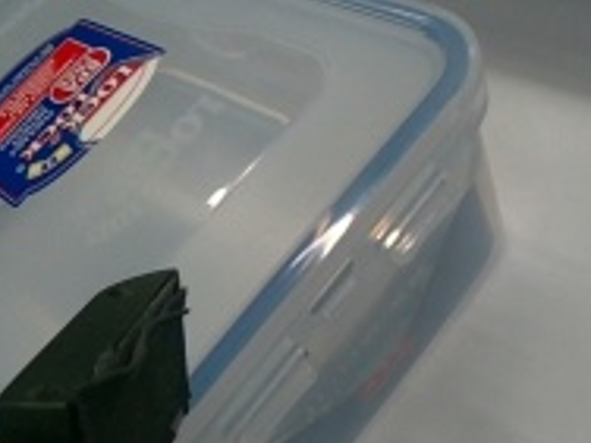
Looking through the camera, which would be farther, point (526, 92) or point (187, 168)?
point (526, 92)

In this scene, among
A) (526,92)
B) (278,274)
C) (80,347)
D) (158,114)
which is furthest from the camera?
(526,92)

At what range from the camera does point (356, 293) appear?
127 mm

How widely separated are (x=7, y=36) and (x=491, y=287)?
0.156 m

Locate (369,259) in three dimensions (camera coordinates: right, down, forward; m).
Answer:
(0.014, 0.007, 0.127)

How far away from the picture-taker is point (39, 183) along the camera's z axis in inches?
6.51

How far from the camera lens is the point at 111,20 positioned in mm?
192

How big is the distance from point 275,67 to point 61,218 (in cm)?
5.8

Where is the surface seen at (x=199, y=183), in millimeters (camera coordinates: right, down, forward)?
(-19, -8, 145)

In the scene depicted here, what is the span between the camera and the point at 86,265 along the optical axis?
0.146 meters

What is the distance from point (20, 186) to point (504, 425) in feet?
0.422

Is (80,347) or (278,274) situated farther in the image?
(278,274)

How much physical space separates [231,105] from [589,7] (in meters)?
0.137

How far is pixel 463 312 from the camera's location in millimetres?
179

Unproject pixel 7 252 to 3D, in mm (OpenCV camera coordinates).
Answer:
(-64, 7, 158)

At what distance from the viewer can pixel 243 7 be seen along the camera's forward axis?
0.562ft

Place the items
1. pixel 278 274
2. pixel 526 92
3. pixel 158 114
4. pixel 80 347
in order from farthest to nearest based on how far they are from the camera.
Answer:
1. pixel 526 92
2. pixel 158 114
3. pixel 278 274
4. pixel 80 347

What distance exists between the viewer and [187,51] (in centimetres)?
17.0

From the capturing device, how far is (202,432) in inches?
4.59

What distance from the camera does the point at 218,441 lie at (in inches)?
4.66

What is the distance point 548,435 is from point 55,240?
4.75 inches

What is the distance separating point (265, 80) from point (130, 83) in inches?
1.50
